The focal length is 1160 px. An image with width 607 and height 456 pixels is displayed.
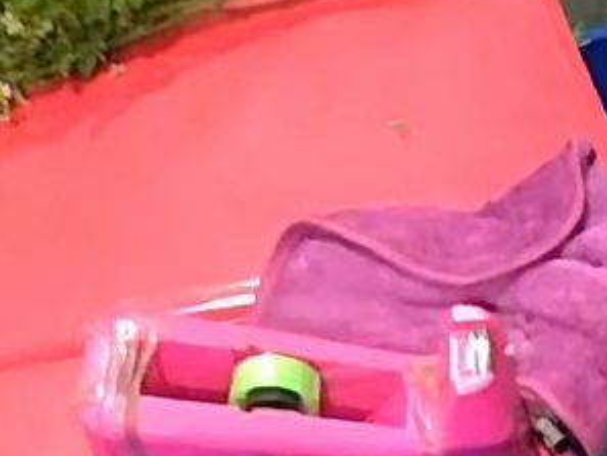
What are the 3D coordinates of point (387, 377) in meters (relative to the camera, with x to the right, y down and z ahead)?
(0.040, 0.071, 0.548)

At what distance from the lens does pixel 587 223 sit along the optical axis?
2.086ft

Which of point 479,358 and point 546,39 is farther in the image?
point 546,39

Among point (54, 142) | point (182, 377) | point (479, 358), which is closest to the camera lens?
point (479, 358)

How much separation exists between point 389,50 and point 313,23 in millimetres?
60

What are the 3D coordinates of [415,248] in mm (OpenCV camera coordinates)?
(61, 11, 630)

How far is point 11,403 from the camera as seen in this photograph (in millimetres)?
628

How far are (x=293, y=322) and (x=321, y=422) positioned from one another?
0.146 m

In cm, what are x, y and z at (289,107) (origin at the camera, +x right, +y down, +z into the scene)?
(-1.0, -8.9, 88.0)

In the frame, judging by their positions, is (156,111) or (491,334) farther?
(156,111)

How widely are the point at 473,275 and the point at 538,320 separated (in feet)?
0.138

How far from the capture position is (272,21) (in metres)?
0.887

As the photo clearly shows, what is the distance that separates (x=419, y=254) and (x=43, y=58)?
1.135ft

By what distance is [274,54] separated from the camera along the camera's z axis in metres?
0.880

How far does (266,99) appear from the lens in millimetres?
880

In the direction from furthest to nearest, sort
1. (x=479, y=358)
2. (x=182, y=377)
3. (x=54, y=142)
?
(x=54, y=142) → (x=182, y=377) → (x=479, y=358)

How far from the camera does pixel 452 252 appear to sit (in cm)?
62.5

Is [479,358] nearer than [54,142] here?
Yes

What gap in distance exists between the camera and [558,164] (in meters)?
0.679

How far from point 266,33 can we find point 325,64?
0.160 feet

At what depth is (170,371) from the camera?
1.808 ft

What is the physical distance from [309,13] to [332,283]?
28.8 centimetres

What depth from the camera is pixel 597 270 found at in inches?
23.10
